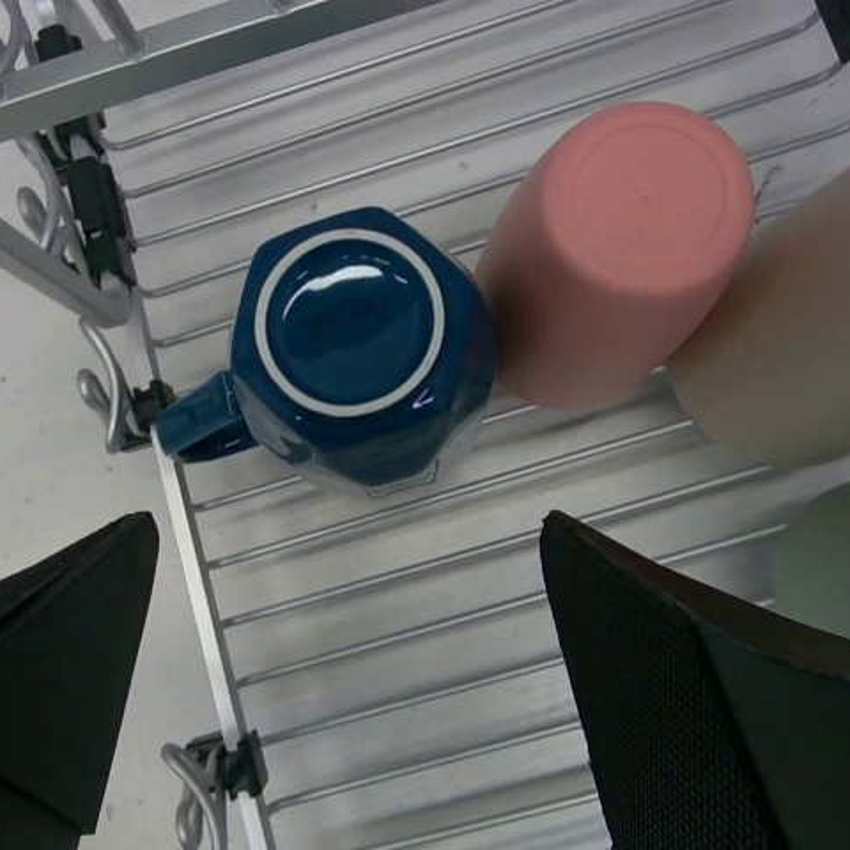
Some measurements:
Check whether the width of the pink cup at (617, 243) is under 1.4 inches.
Answer: No
Which of the two, the dark-blue mug at (358, 376) or the handle at (200, 429), is further from the camera?
Answer: handle
How far from the camera would you say the rack at (378, 636) is? Measure in inches. Number only.
Answer: 12.2
How far away does the pink cup at (617, 243) sit from the point where this was shot? Measure in inches. Number only.
Answer: 6.7
